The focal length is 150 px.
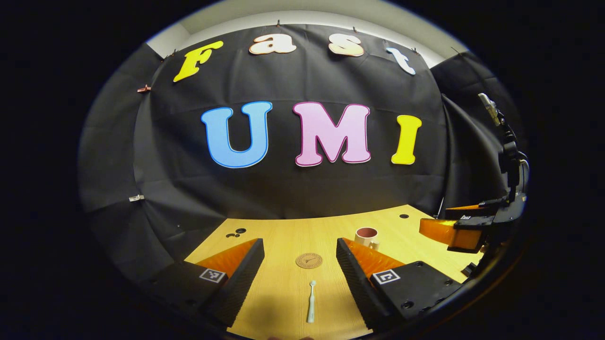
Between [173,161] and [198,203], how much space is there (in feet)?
0.906

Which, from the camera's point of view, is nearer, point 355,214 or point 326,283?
point 326,283

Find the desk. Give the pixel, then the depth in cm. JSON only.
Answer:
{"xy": [283, 236], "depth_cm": 58.9}

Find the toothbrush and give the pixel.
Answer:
(312, 302)

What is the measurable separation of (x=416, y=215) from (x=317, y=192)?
57.6cm

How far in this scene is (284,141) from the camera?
2.050 ft

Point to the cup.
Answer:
(367,236)

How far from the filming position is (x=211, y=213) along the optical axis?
0.675 m

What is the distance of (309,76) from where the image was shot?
565 mm

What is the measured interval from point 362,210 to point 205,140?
0.881m

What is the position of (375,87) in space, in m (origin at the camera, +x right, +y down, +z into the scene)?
(0.368, -0.490, 0.580)

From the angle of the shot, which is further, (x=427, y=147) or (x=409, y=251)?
(x=427, y=147)

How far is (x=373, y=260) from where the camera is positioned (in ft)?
0.299

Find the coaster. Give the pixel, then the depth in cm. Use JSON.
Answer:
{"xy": [309, 260], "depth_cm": 42.8}

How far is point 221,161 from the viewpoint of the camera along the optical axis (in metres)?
0.607

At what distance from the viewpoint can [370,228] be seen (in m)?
0.449

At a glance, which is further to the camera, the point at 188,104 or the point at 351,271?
the point at 188,104

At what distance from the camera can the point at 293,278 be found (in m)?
0.342

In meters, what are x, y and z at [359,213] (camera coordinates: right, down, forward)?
(0.314, 0.247, 0.757)

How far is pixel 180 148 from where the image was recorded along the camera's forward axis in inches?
22.12

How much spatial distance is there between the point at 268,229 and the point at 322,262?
323 millimetres
